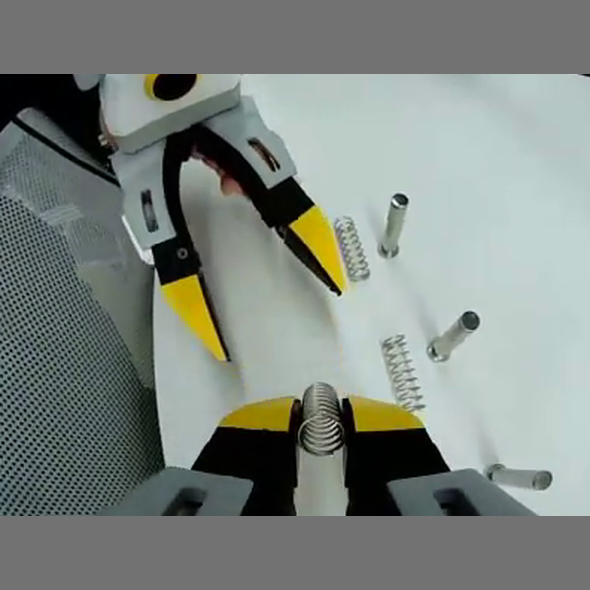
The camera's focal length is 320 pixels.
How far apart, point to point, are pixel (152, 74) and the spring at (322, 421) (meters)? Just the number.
0.159
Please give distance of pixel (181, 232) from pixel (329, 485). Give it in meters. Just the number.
0.169
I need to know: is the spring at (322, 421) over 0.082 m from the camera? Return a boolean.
true
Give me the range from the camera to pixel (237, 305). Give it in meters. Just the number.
0.229
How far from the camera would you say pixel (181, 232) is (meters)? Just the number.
0.158
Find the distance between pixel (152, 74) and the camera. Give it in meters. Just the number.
0.101
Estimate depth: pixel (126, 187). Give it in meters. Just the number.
0.149
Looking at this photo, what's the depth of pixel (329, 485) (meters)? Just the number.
0.165
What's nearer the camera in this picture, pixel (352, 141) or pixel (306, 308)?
pixel (306, 308)
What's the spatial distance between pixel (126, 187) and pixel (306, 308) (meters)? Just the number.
0.142
